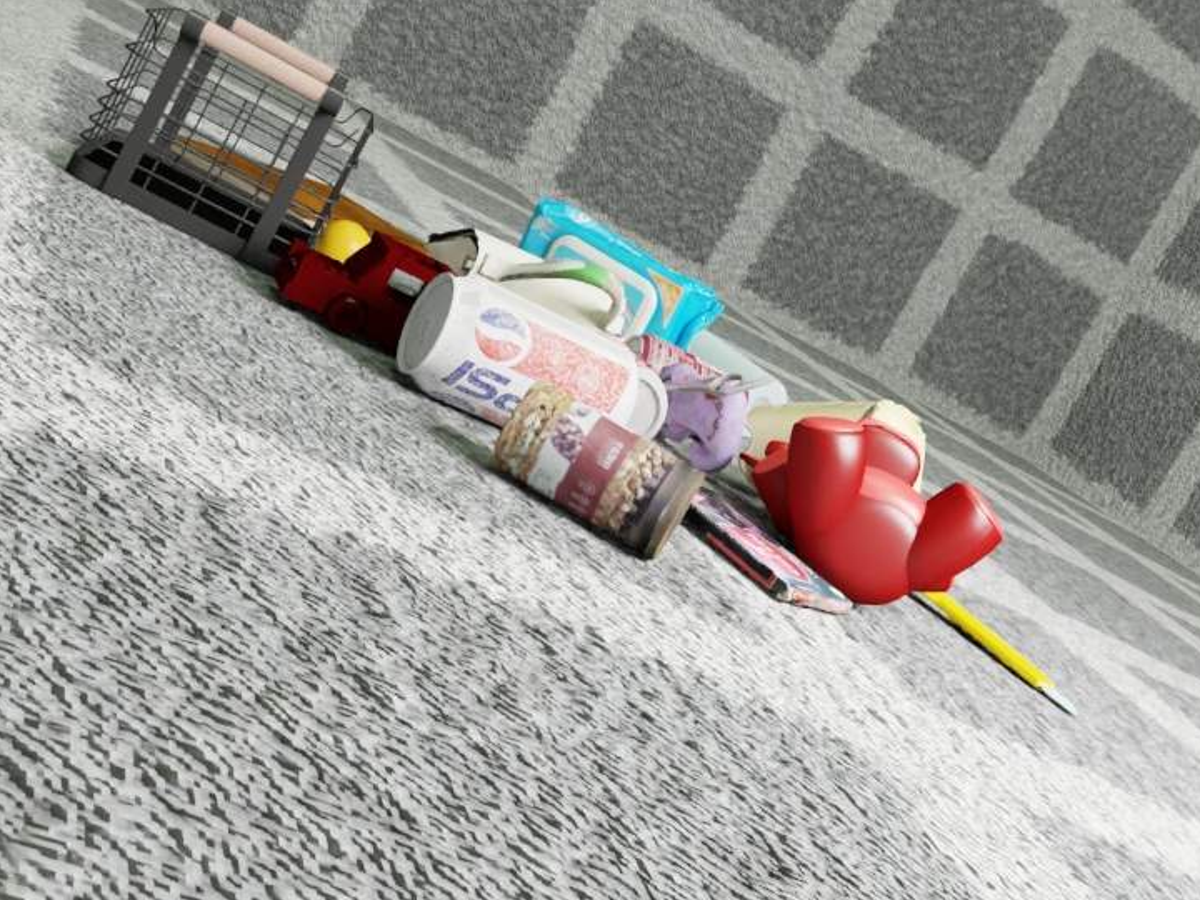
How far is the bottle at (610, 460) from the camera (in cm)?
84.0
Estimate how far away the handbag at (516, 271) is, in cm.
115.4
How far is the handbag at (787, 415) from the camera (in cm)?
118.8
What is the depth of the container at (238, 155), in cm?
107.7
